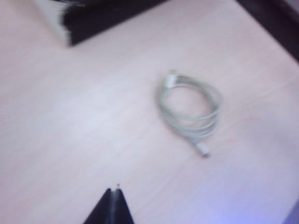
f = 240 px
(1) Compute the lateral displacement of the coil located at column 191, row 108 from the center of the fingertips. Measure in metres. Digits only. Use signs: + is right.
Solution: 0.08
(2) Teleop check — nudging the hand 0.08 m forward, would it still be short of the coil located at column 191, row 108? (Y/N)
Solution: Y
